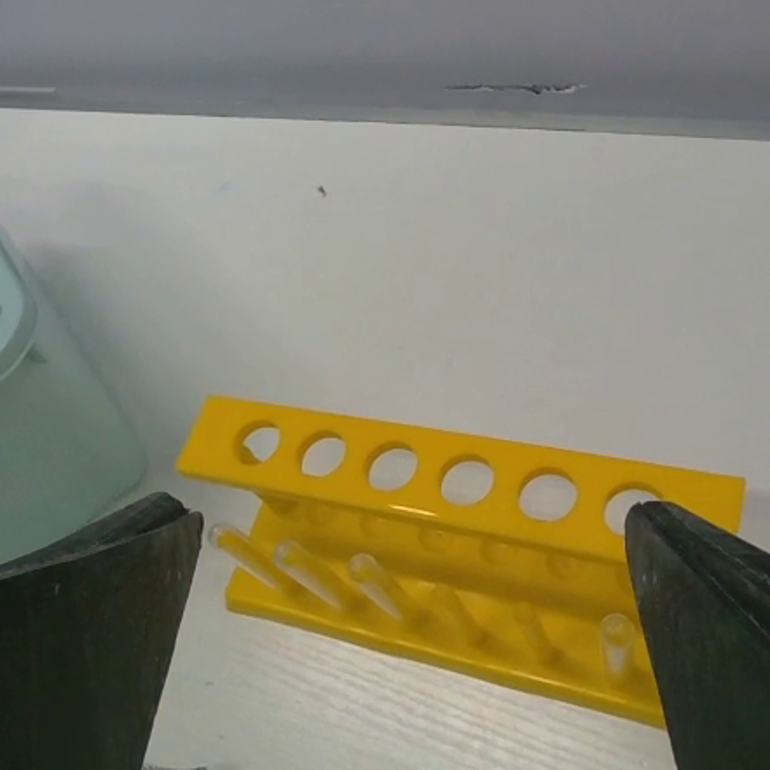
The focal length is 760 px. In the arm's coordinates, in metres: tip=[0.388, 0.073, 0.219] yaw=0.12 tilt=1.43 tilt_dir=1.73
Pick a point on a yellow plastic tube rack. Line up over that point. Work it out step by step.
Yellow plastic tube rack: pixel (409, 559)
Spot straight below the gripper: (541, 709)
Gap right in the picture ≈ -0.055 m
Gap up in the picture ≈ 0.068 m
Picture right, in the arm's axes = (cos(yaw), sin(yaw)) = (cos(0.12), sin(0.12)) = (0.993, 0.120)
Picture up, in the arm's axes = (-sin(yaw), cos(yaw)) = (-0.120, 0.993)
Move = gap right * picture right + gap up * picture up = -0.055 * (0.993, 0.120) + 0.068 * (-0.120, 0.993) = (-0.063, 0.061) m
New position = tip + move = (0.388, 0.073) + (-0.063, 0.061) = (0.325, 0.134) m
Length of the move = sqrt((-0.063)^2 + 0.061^2) = 0.088 m
Lined up already (within 0.02 m)? 0.088 >= 0.02, so no
